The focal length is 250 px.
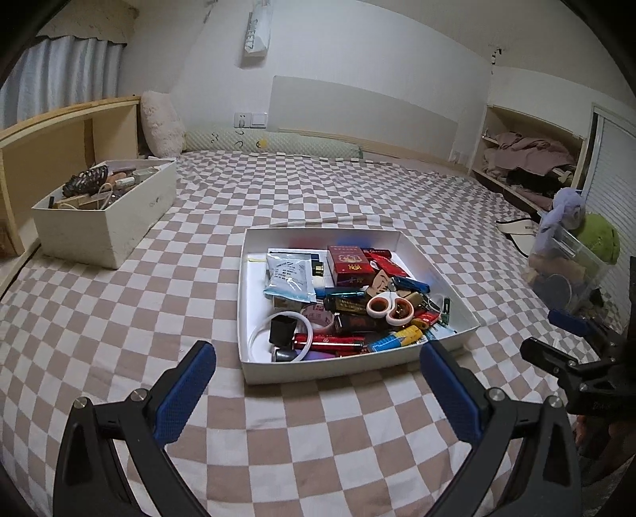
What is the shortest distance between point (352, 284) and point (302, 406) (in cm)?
18.2

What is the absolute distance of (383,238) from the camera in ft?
1.577

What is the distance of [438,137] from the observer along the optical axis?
4.061 feet

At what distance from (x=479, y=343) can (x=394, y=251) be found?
0.261m

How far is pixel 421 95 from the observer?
105.0cm

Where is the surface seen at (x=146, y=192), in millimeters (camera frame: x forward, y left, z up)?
(383, 336, 161)

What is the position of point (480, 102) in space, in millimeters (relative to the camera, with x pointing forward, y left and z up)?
(1072, -1125, 1163)

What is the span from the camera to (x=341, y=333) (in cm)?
28.0

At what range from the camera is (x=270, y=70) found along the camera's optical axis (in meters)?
0.884

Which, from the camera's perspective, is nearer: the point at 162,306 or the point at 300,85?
the point at 162,306

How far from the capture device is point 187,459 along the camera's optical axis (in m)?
0.148

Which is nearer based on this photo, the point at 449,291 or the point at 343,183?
the point at 449,291

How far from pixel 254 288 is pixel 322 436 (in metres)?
0.235

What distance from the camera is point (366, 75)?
3.153 feet

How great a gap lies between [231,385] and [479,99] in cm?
195.5

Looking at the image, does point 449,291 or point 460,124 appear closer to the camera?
point 449,291

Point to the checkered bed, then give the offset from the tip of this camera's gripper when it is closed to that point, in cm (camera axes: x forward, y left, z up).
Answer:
(119, 298), offset (14.5, 29.3, -0.4)

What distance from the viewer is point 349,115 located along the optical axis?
1.102m
